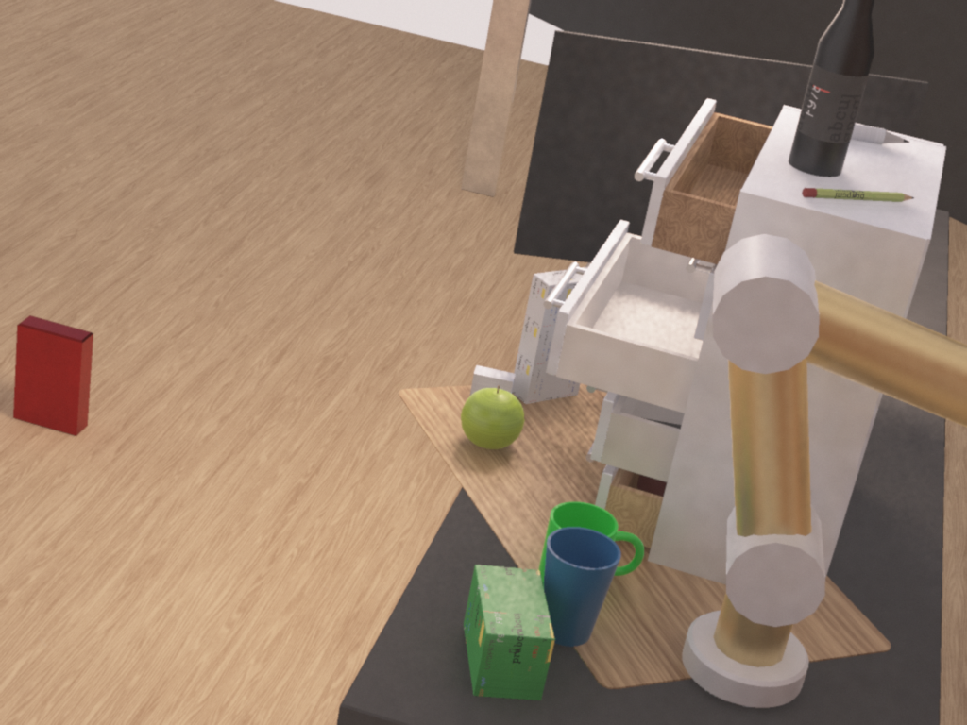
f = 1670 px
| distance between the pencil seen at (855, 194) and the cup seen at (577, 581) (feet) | 1.6 |
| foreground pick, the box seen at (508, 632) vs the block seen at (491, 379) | box |
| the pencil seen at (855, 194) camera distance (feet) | 5.8 |
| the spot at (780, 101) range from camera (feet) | 7.5 |
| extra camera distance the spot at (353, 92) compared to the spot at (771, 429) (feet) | 13.7 |
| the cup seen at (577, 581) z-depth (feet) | 5.7 |
